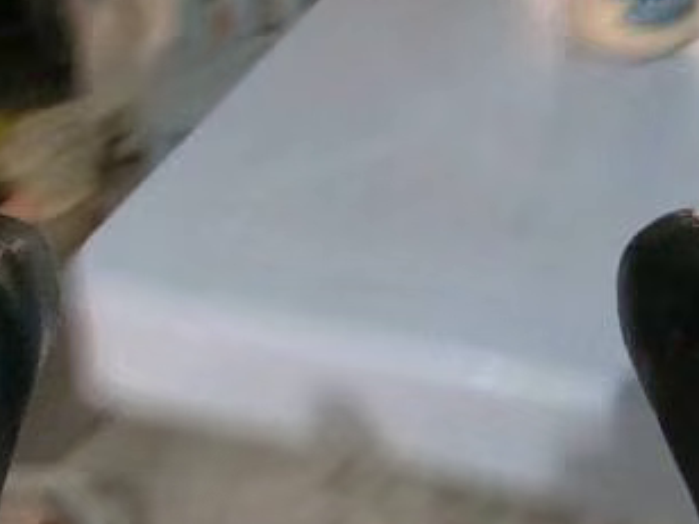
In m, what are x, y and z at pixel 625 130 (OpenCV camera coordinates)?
(0.100, -0.049, 0.345)

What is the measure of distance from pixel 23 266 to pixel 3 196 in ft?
2.921

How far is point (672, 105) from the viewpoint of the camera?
1.172 ft

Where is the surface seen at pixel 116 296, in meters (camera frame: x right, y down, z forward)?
(-0.068, 0.010, 0.266)

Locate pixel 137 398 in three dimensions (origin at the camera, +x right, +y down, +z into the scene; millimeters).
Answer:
(-63, 40, 272)

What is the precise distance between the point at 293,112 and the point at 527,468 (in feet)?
0.612

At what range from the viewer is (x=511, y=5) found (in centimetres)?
46.1

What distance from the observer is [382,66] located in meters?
0.404

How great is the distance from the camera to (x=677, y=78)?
1.233 ft

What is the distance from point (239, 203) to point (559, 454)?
135mm

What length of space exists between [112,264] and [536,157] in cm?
15.2

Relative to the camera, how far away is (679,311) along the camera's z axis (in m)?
0.093

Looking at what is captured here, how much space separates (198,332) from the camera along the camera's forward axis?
0.836 feet

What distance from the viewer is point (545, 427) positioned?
0.231 metres

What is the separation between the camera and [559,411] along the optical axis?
0.753 feet

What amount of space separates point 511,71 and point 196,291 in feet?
0.625

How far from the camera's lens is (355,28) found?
0.446 meters
